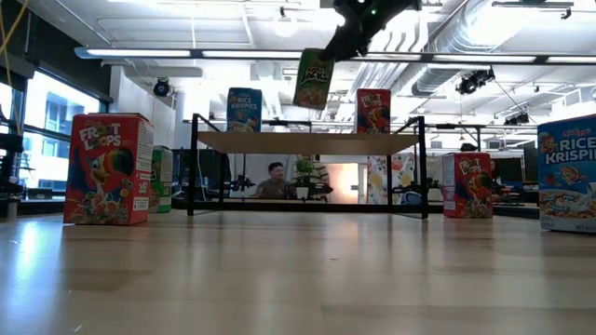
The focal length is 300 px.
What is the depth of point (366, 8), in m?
0.607
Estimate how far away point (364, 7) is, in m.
0.612
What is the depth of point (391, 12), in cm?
60.0
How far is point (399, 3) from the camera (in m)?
0.591
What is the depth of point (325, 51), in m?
0.637
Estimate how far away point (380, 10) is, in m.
0.597
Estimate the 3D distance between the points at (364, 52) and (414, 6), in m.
0.134
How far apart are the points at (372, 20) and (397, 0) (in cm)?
5.7
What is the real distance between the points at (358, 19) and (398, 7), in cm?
11.1
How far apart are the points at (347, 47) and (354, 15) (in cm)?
7.3
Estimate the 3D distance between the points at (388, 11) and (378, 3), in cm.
2.6
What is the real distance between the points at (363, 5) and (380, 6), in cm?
3.3
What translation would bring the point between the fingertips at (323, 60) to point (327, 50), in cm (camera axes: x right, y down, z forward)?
0.5, -0.9, -3.1
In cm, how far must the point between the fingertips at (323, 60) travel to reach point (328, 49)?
3.4
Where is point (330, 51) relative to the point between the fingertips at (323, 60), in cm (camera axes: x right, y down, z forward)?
1.1, -0.6, -3.3
